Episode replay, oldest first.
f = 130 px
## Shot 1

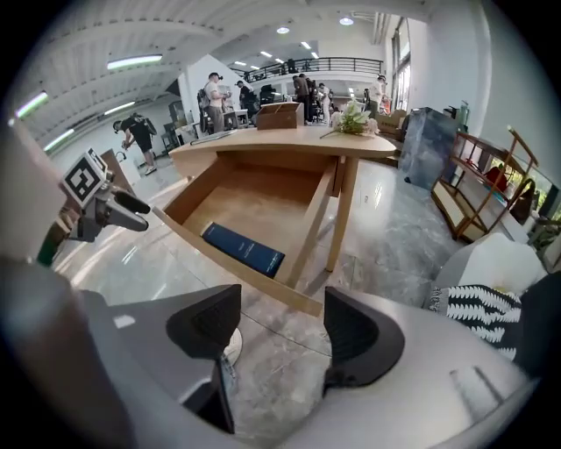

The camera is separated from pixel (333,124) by 41.7 cm.
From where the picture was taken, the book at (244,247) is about 21.4 cm away.
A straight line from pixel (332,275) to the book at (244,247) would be 40.2 cm long.
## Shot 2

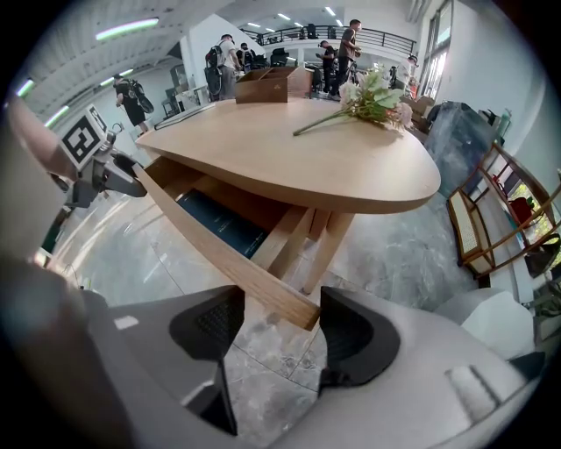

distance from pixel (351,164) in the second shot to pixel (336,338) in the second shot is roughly 12.3 cm
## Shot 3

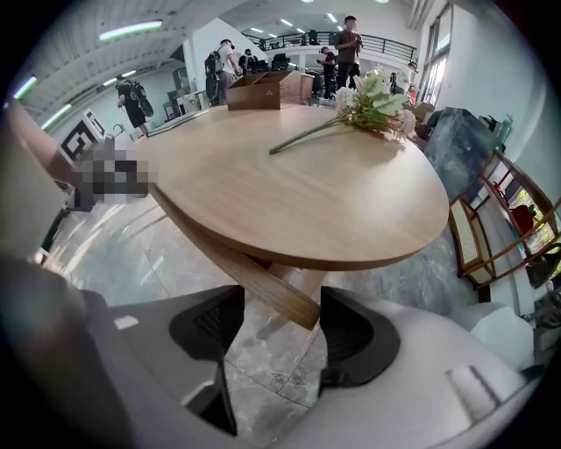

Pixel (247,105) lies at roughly 30.7 cm from the camera.
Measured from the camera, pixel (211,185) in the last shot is 8.4 cm away.
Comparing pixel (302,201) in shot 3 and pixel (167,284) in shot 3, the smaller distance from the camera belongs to pixel (302,201) in shot 3.
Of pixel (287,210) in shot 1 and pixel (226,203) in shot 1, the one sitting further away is pixel (226,203) in shot 1.
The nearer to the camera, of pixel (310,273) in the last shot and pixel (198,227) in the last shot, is pixel (198,227) in the last shot.
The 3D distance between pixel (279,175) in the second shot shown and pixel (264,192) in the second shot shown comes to 1.5 cm.
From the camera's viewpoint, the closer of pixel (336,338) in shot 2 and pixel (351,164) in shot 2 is pixel (336,338) in shot 2.
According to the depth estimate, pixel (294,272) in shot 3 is 47.7 cm from the camera.
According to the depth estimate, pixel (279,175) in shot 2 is 8.5 cm from the camera.
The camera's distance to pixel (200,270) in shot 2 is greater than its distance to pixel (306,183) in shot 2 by 39.0 cm.
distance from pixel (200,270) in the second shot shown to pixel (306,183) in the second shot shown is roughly 56.9 cm
